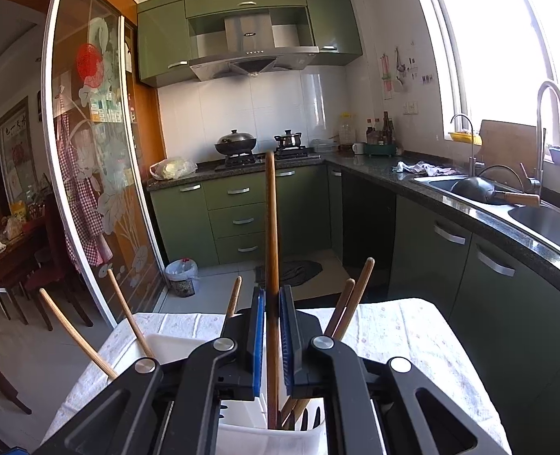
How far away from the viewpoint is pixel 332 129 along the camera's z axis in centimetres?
217.4

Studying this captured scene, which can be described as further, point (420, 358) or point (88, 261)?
point (88, 261)

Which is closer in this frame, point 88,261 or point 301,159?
point 88,261

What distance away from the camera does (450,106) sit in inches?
42.51

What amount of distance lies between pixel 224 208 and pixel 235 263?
1.479ft

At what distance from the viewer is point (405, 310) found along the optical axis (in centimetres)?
37.0

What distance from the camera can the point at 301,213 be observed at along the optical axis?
5.983 feet

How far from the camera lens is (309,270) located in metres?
1.833

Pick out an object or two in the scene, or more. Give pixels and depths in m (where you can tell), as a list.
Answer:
- white caddy [265,451]: 0.096 m
- long wooden-handled utensil [270,227]

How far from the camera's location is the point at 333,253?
1976 mm

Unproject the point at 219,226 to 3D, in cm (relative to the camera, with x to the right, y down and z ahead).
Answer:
(-43.4, -0.9, 177.3)

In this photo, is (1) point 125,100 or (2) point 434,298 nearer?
(2) point 434,298

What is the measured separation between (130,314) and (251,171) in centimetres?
157.3

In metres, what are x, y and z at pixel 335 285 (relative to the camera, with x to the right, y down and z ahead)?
(0.373, 0.387, 1.631)

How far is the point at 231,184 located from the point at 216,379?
1.676 m

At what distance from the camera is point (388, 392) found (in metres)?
0.061

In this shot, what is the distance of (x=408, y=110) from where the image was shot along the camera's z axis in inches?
55.29

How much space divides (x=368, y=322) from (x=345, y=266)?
1.330 meters
